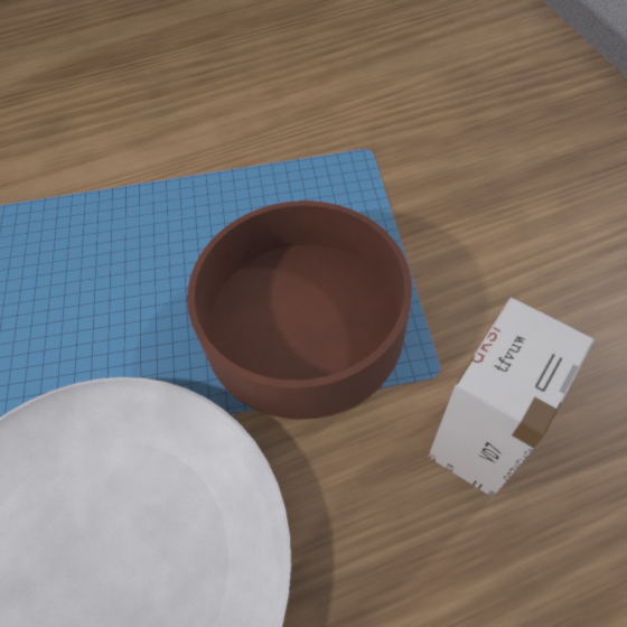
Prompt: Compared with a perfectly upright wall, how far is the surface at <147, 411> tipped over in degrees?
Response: 67

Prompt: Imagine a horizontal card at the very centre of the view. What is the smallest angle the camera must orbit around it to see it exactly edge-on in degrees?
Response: 58

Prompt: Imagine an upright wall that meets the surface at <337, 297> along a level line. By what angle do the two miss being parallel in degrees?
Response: 90

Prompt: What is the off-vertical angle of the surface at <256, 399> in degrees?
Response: 0

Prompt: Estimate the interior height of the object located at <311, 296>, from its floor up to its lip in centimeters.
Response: 4.2

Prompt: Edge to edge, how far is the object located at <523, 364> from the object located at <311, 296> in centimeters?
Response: 4.6

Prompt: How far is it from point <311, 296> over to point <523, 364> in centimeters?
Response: 17.3

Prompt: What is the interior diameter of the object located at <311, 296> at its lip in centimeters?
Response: 12.9

